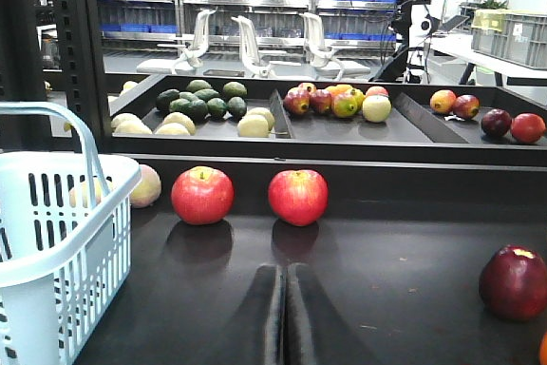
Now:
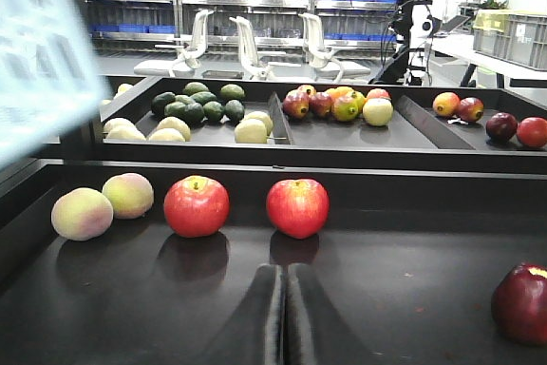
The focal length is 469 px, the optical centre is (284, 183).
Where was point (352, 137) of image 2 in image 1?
[351, 132]
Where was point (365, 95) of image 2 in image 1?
[364, 92]
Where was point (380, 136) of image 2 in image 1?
[378, 131]
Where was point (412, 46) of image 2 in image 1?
[411, 45]
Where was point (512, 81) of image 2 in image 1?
[509, 79]
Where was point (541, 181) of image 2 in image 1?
[531, 172]
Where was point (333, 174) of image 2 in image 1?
[332, 165]
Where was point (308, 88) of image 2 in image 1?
[308, 86]
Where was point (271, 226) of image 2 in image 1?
[273, 214]
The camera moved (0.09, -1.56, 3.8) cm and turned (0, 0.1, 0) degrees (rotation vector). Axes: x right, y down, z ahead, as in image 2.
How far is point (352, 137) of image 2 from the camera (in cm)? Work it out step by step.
In image 1: (351, 132)
Lens distortion: small
Corrected for the turn = (351, 132) rotated by (0, -0.1, 0) degrees = (350, 132)
Disparity in y = 132 - 137 = -5 px, too small to triangulate
Depth ~ 123.8 cm
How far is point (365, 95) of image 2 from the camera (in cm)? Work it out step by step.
In image 1: (364, 92)
Lens distortion: small
Corrected for the turn = (364, 92) rotated by (0, -0.1, 0) degrees = (363, 92)
Disparity in y = 92 - 95 = -3 px, too small to triangulate
Depth ~ 156.1 cm
